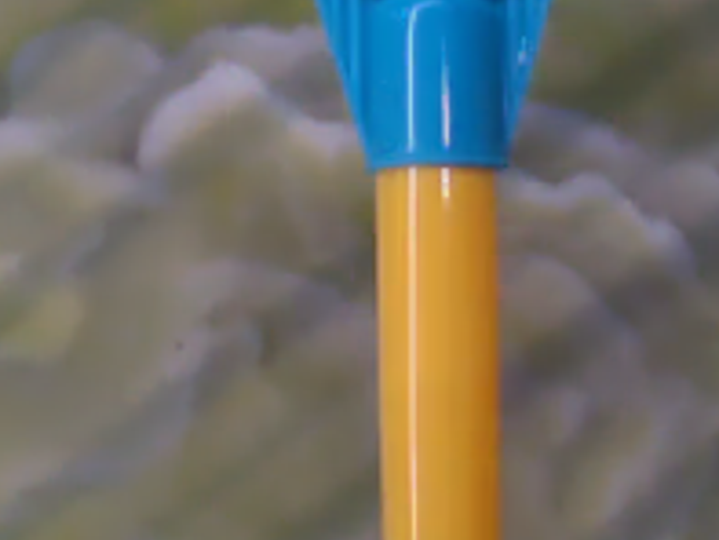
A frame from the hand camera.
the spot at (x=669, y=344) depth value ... 0.351 meters.
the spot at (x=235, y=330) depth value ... 0.361 meters.
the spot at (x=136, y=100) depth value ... 0.364 meters.
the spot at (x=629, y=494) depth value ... 0.351 meters.
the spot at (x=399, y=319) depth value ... 0.160 meters.
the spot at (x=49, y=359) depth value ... 0.366 meters.
